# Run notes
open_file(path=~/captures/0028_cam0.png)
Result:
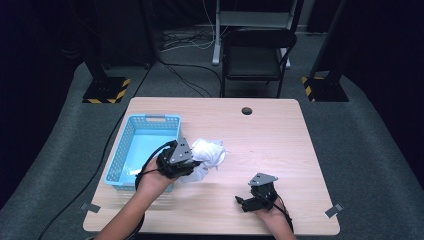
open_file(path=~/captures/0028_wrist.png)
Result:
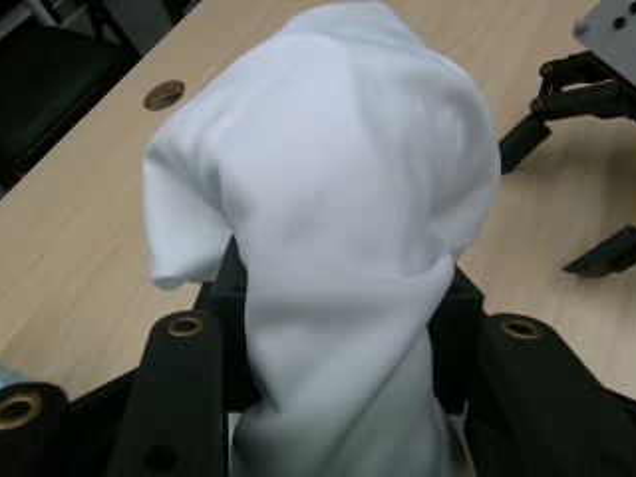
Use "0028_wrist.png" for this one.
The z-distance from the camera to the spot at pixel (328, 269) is 6.7 cm.
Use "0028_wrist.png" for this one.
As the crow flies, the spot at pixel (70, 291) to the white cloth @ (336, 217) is 34.2 cm.
